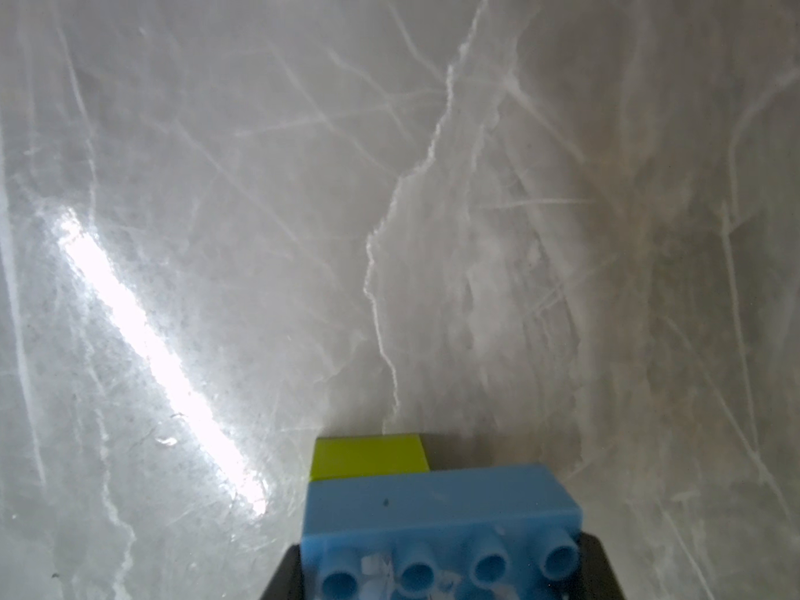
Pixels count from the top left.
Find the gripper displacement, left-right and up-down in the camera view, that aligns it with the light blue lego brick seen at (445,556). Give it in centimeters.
1cm right and 1cm up
